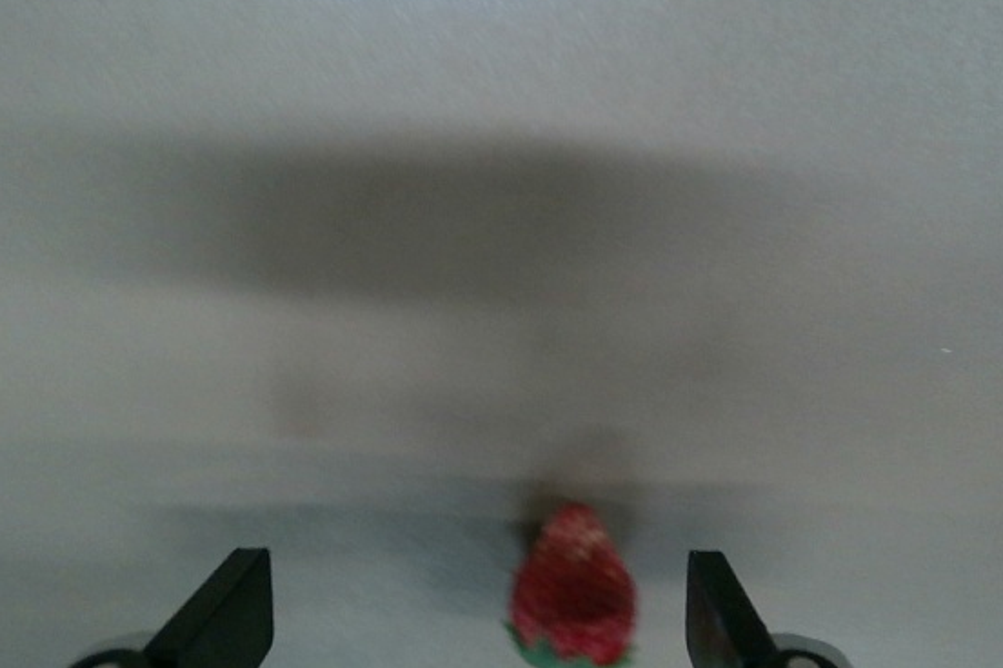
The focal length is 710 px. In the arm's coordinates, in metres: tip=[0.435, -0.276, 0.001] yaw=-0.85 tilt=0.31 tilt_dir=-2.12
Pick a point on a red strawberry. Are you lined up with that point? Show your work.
Red strawberry: at (575, 592)
Going straight down, the gripper lands at: (480, 547)
Offset right in the image ≈ 0.021 m
Offset up in the image ≈ 0.001 m
Image right, in the arm's axes = (cos(yaw), sin(yaw)) = (cos(-0.85), sin(-0.85)) = (0.660, -0.751)
Image up, in the arm's axes = (-sin(yaw), cos(yaw)) = (0.751, 0.660)
Move = offset right × image right + offset up × image up = 0.021 × (0.660, -0.751) + 0.001 × (0.751, 0.660) = (0.015, -0.015) m
New position = tip + move = (0.435, -0.276) + (0.015, -0.015) = (0.450, -0.291) m
Length of the move = √(0.015² + (-0.015)²) = 0.021 m
Lined up (within 0.02 m)? 0.021 ≥ 0.02, so no
